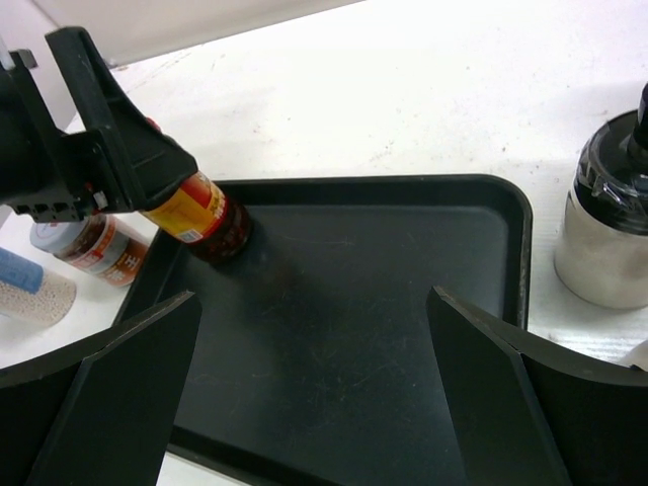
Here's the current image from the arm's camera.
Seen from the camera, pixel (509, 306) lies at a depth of 260 millimeters.
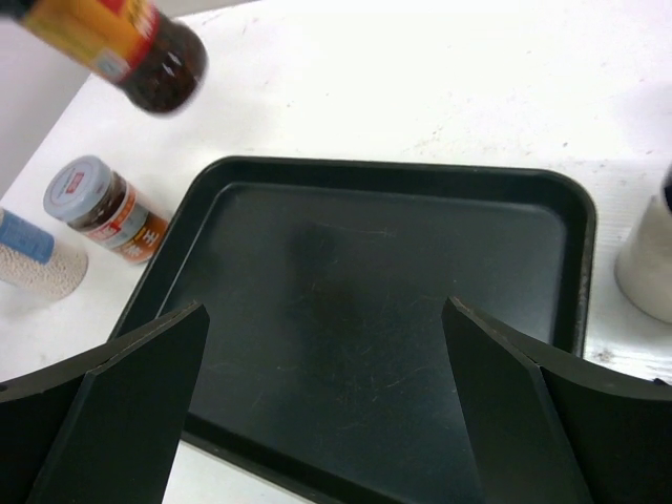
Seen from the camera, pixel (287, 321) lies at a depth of 321 millimeters.
